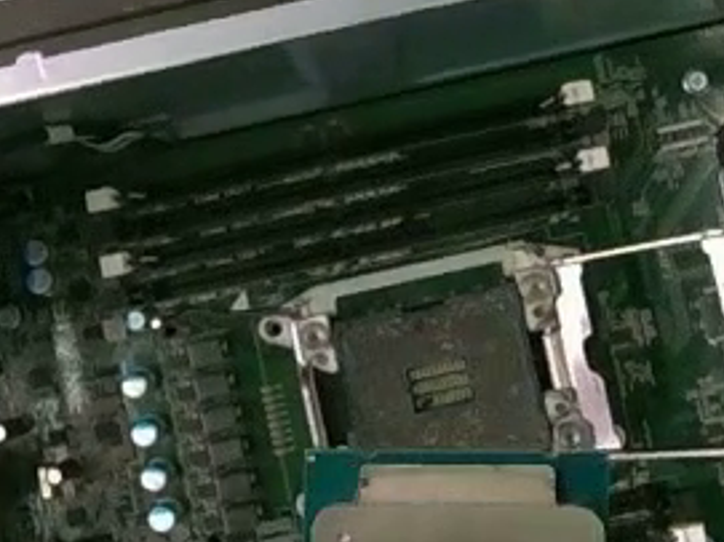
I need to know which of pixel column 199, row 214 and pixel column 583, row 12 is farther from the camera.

Pixel column 199, row 214, I'd say.

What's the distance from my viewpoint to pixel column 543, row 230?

Somewhere near 33.1 cm.

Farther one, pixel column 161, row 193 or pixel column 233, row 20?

Pixel column 161, row 193 is further.

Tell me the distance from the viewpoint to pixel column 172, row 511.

That's 33.0 cm.

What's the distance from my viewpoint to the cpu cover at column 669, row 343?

That's 32.9 cm.

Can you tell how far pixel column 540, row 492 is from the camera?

It's roughly 15.9 cm from the lens.

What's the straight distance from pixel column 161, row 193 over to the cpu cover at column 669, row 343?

Best guess: 16.5 cm.

